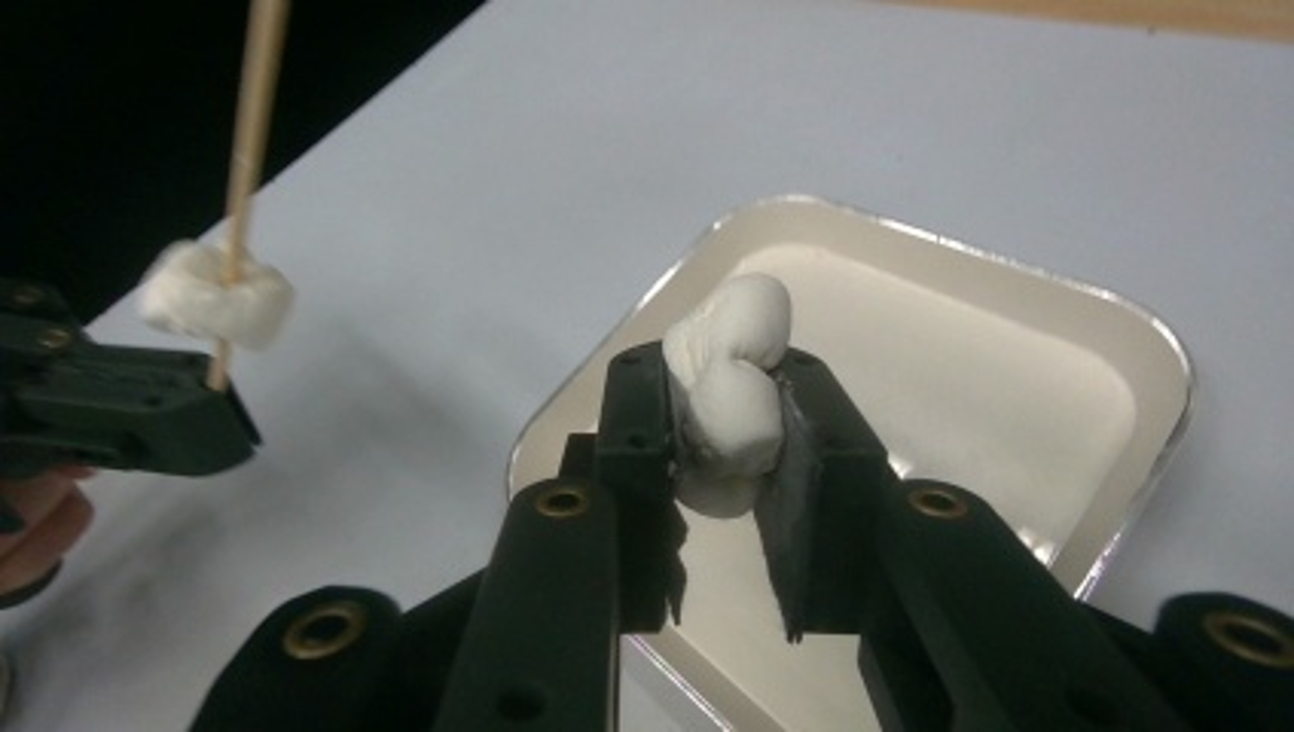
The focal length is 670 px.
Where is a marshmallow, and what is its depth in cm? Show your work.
Location: (730, 401)
Endpoints: (671, 390), (778, 398)
Apparent size = sqrt((778 - 671)**2 + (398 - 390)**2) = 107 px
True size ~ 1.5 cm
Depth = focal length * true size / apparent size = 670 * 1.5 / 107 = 9.4 cm
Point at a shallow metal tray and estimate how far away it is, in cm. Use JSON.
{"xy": [1139, 358], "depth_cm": 17.3}
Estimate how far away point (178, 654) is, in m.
0.238
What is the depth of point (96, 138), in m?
0.674
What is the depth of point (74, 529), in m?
0.206
